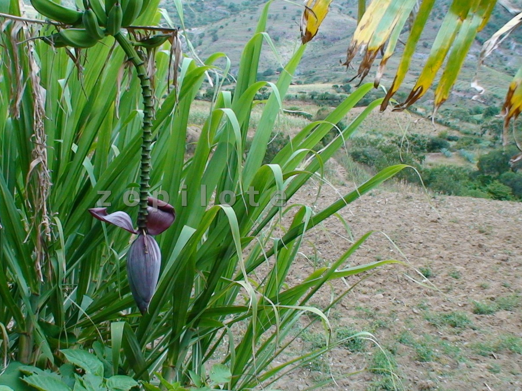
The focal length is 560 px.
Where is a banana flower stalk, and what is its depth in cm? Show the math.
Pixel: (142, 247)
Edges: (145, 312), (147, 198)
Apparent size = sqrt((147 - 145)**2 + (312 - 198)**2) = 114 px
Actual size ~ 30.0 cm
Depth = focal length * actual size / apparent size = 560 * 30.0 / 114 = 147.4 cm
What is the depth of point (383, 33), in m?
1.263
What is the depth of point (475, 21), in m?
1.233
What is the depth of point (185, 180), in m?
1.809
